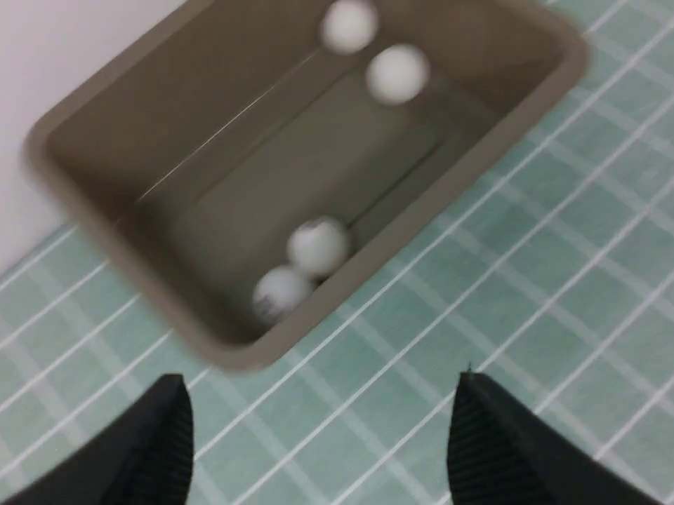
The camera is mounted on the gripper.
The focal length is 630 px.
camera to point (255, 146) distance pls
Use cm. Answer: 48.7 cm
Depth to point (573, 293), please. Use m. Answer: 0.413 m
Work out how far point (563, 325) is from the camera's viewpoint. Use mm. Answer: 405 mm
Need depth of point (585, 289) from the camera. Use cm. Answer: 41.3 cm
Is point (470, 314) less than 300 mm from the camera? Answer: No
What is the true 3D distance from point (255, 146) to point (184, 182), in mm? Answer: 61 mm
